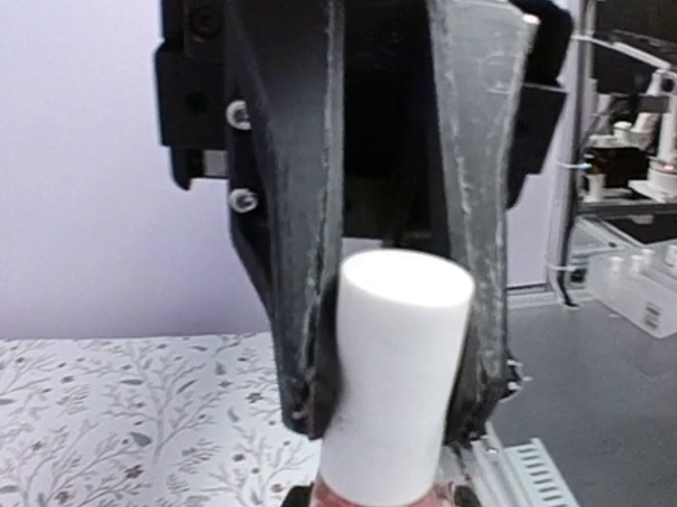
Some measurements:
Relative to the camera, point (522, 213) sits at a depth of 737 mm.
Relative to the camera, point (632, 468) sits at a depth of 415 mm.
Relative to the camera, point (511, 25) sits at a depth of 94 mm.
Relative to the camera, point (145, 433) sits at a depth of 510 mm.
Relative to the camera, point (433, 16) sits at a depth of 92 mm.
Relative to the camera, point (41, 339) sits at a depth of 743 mm.
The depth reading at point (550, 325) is 679 mm.
